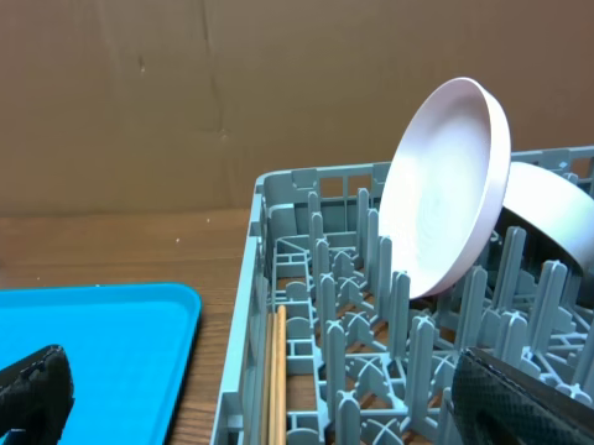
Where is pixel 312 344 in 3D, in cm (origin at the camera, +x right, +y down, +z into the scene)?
(1.2, 10.0, 33.2)

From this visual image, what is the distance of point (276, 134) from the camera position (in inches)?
23.22

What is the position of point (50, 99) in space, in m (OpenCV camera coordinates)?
(-0.377, -0.188, 0.576)

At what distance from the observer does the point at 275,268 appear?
0.439m

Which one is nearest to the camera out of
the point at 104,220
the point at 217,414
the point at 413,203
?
the point at 217,414

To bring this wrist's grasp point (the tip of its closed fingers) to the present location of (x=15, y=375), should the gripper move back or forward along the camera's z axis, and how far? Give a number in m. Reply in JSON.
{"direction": "back", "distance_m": 0.023}

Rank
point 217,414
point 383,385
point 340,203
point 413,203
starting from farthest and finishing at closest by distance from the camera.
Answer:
point 340,203
point 413,203
point 383,385
point 217,414

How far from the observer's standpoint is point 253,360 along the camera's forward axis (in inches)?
9.82

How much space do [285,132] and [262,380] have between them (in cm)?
40.4

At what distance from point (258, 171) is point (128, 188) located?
0.218 meters

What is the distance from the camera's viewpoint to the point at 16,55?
21.65 inches

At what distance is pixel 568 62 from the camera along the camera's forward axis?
1.785ft

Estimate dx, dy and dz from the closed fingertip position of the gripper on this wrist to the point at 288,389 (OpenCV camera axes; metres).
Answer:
(0.002, 0.096, 0.218)

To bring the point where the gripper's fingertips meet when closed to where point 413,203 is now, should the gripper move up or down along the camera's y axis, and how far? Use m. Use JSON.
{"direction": "up", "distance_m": 0.053}

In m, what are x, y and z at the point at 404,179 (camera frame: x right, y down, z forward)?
(0.106, -0.043, 0.413)

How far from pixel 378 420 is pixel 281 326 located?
0.330ft

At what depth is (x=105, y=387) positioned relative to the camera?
12.58 inches

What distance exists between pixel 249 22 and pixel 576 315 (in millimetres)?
484

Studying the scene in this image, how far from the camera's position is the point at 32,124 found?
1.950ft

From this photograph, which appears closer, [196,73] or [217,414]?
[217,414]

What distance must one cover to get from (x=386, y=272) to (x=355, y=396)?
0.103m

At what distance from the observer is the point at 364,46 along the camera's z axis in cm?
53.7

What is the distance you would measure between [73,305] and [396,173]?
375 millimetres

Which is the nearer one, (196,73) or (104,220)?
(196,73)

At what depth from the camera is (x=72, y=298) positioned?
423mm

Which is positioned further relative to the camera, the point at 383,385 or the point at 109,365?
the point at 109,365

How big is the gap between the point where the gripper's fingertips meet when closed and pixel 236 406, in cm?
11.5
